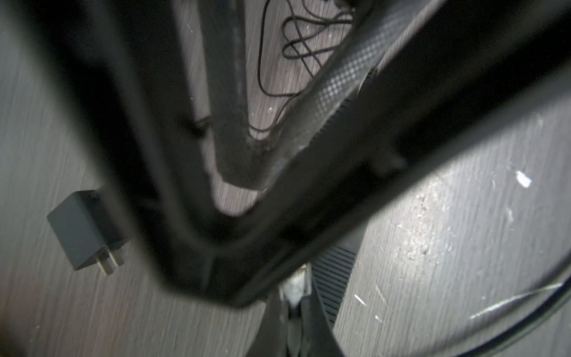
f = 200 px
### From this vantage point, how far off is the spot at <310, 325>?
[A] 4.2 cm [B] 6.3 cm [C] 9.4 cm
[B]

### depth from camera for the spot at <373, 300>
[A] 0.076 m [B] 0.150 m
[B]

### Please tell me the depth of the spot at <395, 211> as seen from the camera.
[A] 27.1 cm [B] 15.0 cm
[B]

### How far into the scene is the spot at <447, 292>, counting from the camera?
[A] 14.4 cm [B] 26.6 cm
[A]

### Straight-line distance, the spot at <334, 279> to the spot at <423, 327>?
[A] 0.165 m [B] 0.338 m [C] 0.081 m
[C]

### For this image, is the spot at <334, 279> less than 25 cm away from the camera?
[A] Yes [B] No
[A]

